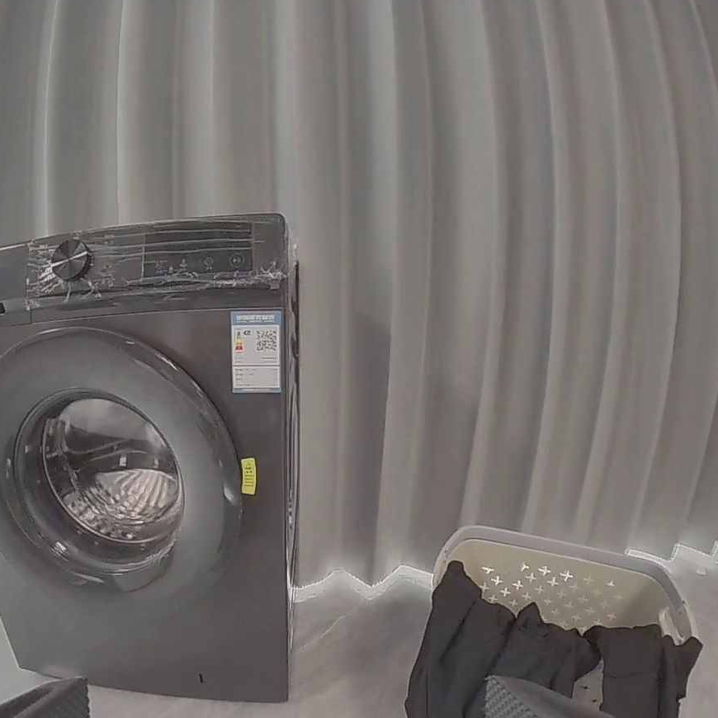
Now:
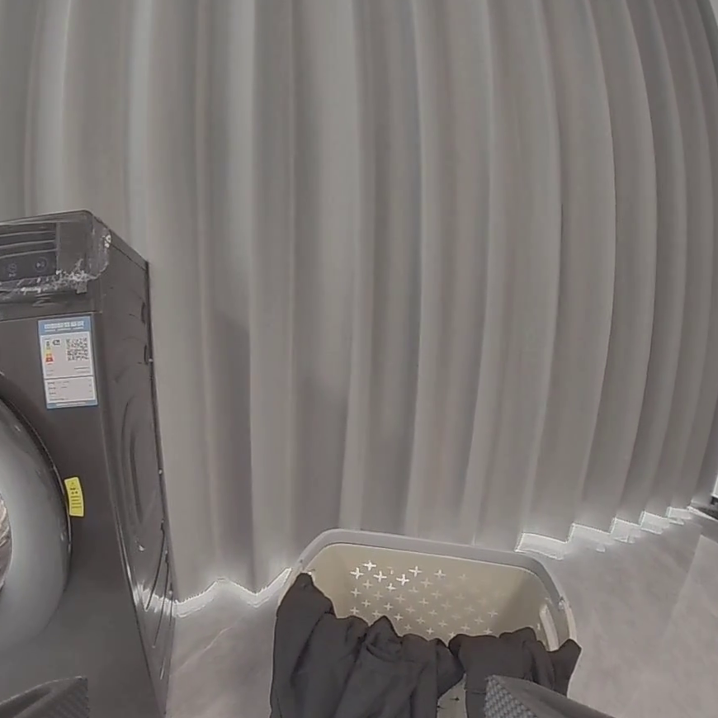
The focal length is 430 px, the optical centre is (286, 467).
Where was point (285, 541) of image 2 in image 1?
[403, 538]
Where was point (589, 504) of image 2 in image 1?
[694, 525]
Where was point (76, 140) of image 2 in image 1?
[226, 143]
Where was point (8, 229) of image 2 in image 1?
[201, 224]
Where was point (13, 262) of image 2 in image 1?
[209, 256]
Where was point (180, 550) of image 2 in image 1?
[305, 538]
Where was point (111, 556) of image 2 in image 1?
[277, 534]
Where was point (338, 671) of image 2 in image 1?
[489, 650]
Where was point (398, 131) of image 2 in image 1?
[530, 146]
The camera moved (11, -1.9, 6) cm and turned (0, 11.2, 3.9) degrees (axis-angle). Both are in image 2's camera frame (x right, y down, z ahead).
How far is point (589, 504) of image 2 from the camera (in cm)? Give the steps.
Same point in image 1: (694, 525)
Lens distortion: too large to triangulate
Depth by eye ≈ 130.3 cm
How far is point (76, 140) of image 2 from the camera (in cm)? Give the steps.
Same point in image 1: (226, 143)
Lens distortion: too large to triangulate
Depth by eye ≈ 73.7 cm
